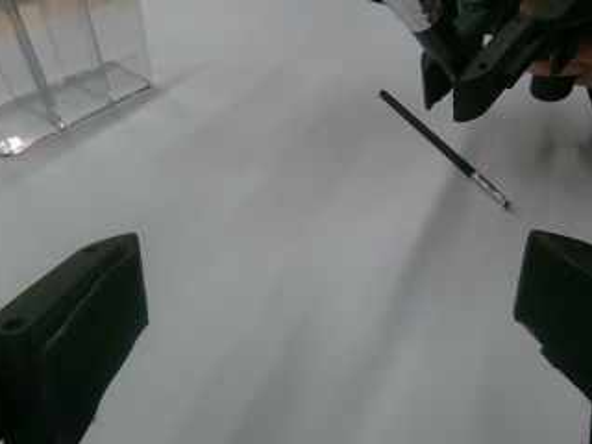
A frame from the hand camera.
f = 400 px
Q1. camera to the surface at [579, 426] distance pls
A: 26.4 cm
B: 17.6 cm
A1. B

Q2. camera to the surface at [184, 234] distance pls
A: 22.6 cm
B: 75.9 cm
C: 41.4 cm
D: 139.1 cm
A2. A

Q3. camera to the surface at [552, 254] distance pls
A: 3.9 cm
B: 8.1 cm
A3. B

